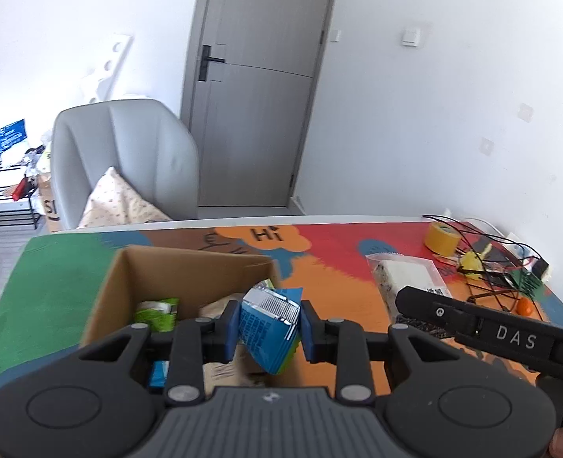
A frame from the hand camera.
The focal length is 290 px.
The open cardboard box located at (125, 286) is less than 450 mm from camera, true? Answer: yes
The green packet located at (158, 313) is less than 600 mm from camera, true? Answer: yes
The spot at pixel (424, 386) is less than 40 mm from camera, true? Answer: no
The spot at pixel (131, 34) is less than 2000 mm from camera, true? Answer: yes
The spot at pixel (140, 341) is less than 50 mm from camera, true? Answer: no
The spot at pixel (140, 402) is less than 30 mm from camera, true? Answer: no
